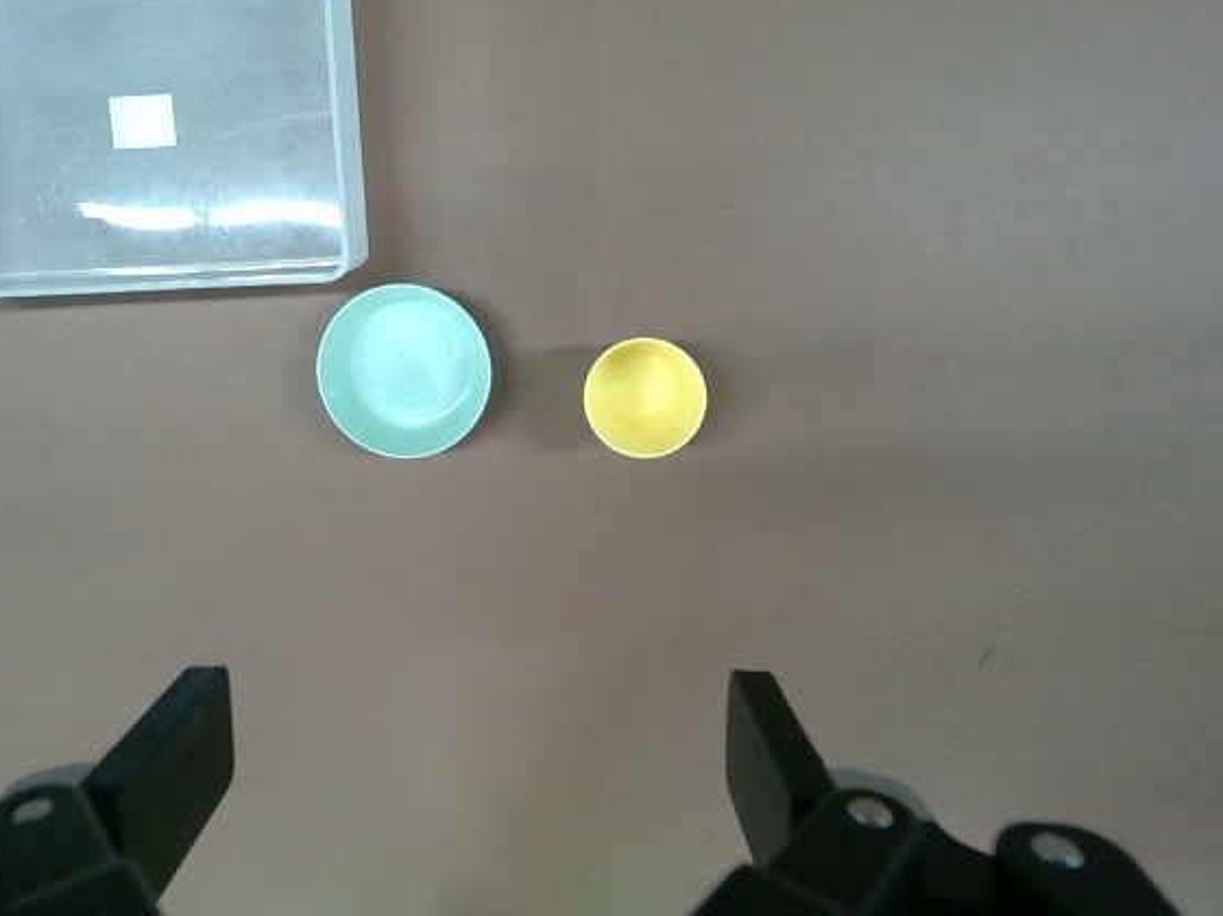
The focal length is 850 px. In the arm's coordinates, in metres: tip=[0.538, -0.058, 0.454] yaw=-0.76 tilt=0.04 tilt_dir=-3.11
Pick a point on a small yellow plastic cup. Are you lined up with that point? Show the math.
Small yellow plastic cup: at (644, 391)
Spot straight below the gripper: (537, 413)
Offset right in the picture: about 0.076 m
Offset up in the picture: about 0.017 m
Picture right, in the arm's axes = (cos(yaw), sin(yaw)) = (cos(-0.76), sin(-0.76)) = (0.725, -0.689)
Picture up, in the arm's axes = (-sin(yaw), cos(yaw)) = (0.689, 0.725)
Move = offset right * picture right + offset up * picture up = 0.076 * (0.725, -0.689) + 0.017 * (0.689, 0.725) = (0.067, -0.040) m
Goal = tip + move = (0.538, -0.058) + (0.067, -0.040) = (0.605, -0.098) m
Distance to move = sqrt(0.067^2 + (-0.040)^2) = 0.078 m
Lined up (within 0.02 m)? 0.078 >= 0.02, so no
